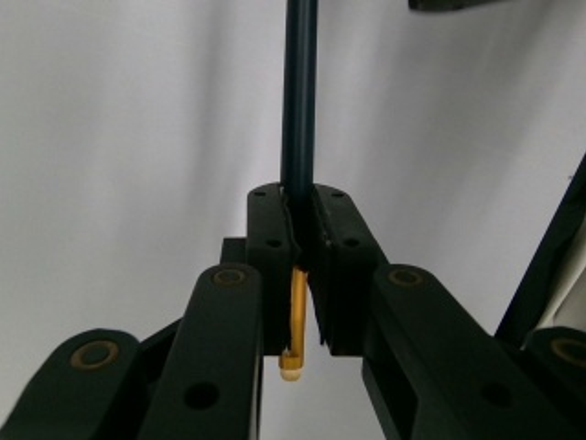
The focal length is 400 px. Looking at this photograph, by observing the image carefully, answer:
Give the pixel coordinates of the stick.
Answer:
(299, 101)

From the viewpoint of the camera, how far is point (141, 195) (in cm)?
13.8

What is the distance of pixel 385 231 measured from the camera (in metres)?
0.167

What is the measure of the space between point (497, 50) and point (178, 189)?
5.18 inches

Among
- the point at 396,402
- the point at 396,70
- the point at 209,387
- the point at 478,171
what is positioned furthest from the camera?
the point at 478,171

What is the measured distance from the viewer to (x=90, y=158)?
5.10 inches

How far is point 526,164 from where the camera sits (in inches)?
6.86

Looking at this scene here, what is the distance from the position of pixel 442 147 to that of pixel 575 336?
0.363 ft

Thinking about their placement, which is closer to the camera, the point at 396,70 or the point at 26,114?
the point at 26,114

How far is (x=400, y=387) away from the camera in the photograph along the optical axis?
0.228 ft

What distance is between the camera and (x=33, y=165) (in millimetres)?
126

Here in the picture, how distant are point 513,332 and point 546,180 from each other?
0.111 metres

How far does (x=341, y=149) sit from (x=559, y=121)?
0.096 meters

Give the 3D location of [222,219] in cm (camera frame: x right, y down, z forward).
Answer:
(-2.7, 0.0, 14.8)

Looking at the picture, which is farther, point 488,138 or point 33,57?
point 488,138

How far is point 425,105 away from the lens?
15.5cm

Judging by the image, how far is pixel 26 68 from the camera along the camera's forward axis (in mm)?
117

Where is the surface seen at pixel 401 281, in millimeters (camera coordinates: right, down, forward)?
(20, 11, 73)
